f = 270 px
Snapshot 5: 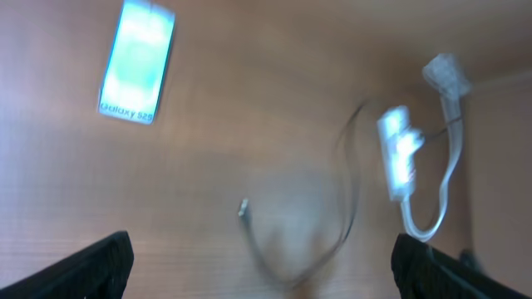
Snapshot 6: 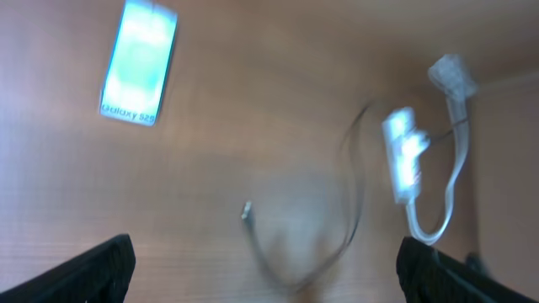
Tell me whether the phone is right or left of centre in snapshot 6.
Left.
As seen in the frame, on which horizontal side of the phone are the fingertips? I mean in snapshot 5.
Right.
